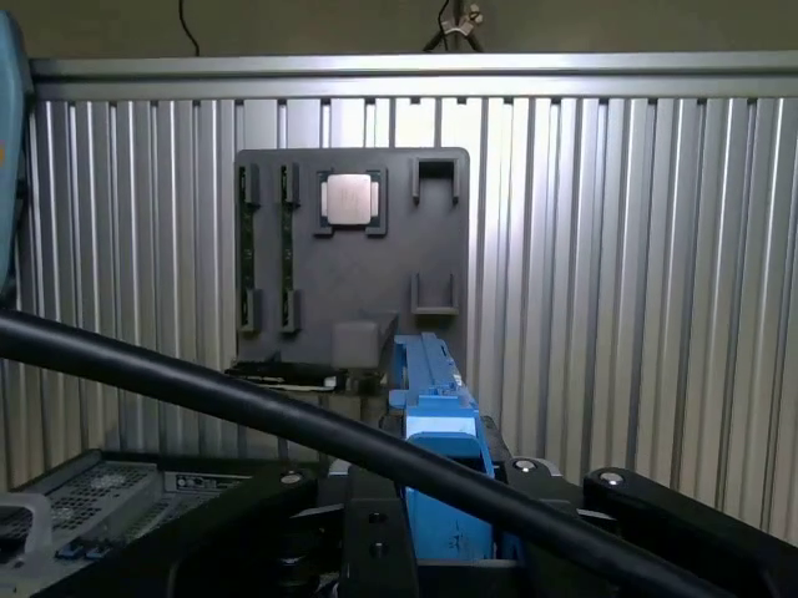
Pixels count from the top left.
Input: I'm about to grab the grey parts holder at 350,233. How wide is it? In mm, please. No need to be exact.
Output: 200
